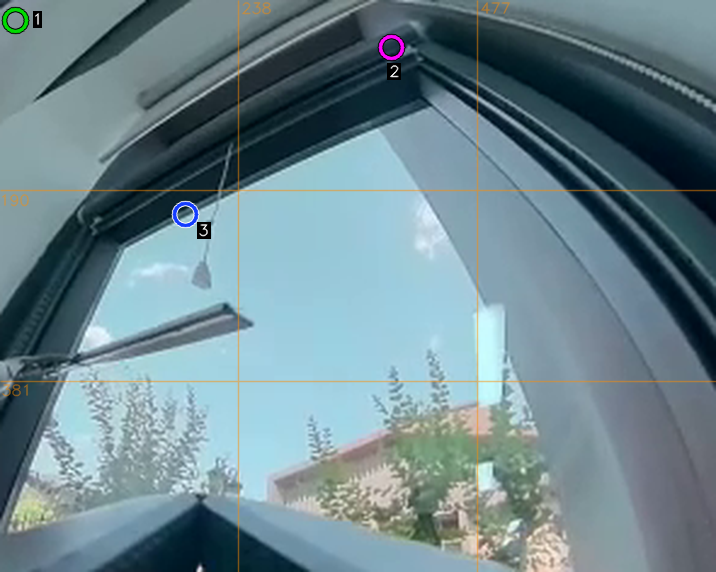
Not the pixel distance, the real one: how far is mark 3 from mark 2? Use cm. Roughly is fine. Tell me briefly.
The Euclidean distance from mark 3 to mark 2 measures 45 cm.
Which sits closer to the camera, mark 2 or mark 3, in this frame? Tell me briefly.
Of mark 2 and mark 3, the lower depth value goes to mark 2.
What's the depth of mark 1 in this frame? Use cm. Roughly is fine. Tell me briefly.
From the viewpoint of this photo, mark 1 is 89 cm away.
